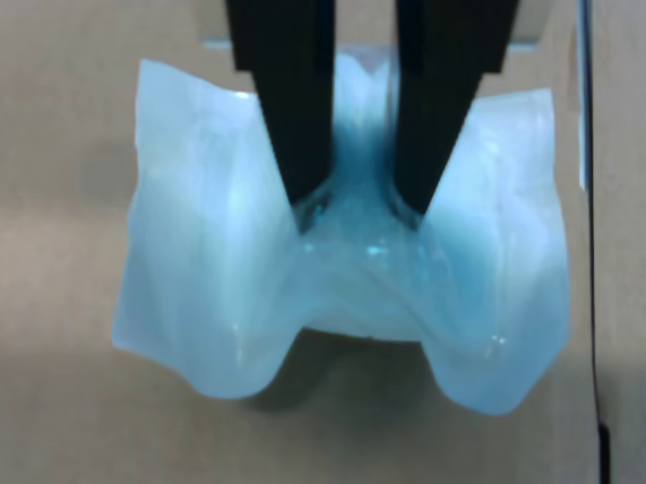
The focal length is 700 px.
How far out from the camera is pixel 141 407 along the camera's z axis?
136 millimetres

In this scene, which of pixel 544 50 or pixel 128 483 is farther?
pixel 544 50

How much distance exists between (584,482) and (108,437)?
90mm

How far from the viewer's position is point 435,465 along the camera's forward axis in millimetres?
132

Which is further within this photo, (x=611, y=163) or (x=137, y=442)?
(x=611, y=163)

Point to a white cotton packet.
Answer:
(194,274)

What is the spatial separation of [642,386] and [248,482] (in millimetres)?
80

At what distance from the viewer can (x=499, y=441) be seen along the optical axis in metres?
0.134

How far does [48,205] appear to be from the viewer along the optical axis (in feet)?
0.514

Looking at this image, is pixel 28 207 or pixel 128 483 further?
pixel 28 207

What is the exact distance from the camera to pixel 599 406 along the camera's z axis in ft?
0.452

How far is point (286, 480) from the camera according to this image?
0.427 ft

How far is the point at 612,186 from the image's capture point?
0.162 metres

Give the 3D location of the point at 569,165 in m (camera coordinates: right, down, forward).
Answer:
(0.058, -0.018, 0.165)

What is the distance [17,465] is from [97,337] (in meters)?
0.027

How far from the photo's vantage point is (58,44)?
17.9cm

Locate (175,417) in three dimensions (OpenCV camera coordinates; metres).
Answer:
(-0.028, 0.034, 0.135)

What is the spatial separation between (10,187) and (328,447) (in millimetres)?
91
